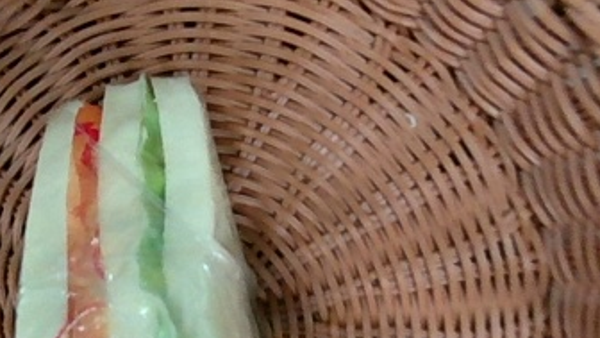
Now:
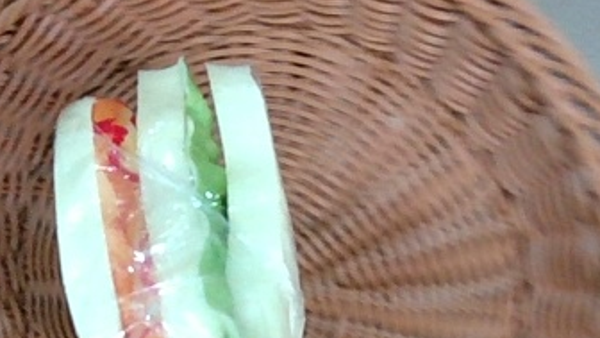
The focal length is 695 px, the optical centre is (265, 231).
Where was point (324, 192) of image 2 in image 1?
[310, 200]
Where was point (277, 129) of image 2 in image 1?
[256, 112]
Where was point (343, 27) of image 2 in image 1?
out of view
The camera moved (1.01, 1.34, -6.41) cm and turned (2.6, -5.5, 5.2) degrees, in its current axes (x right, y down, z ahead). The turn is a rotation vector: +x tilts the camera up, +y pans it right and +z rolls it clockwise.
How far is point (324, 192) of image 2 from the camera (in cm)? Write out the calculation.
In image 1: (310, 200)
Lens distortion: small
Corrected for the turn = (310, 200) rotated by (-2.6, 5.5, -5.2) degrees = (376, 224)
Parallax in x = 376 − 324 = 52 px
Pixels from centre = 376 − 265 = 111 px
Depth = (focal length × move right − pixels from centre × move ahead) ÷ parallax = (695 × 1.01 − 111 × (-6.41)) ÷ 52 = (701.95 − (-711.51)) ÷ 52 = 1413.46 ÷ 52 = 27.2 cm
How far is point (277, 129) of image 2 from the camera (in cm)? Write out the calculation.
In image 1: (256, 112)
Lens distortion: small
Corrected for the turn = (256, 112) rotated by (-2.6, 5.5, -5.2) degrees = (313, 142)
Parallax in x = 313 − 277 = 36 px
Pixels from centre = 313 − 265 = 48 px
Depth = (focal length × move right − pixels from centre × move ahead) ÷ parallax = (695 × 1.01 − 48 × (-6.41)) ÷ 36 = (701.95 − (-307.68)) ÷ 36 = 1009.63 ÷ 36 = 28.0 cm
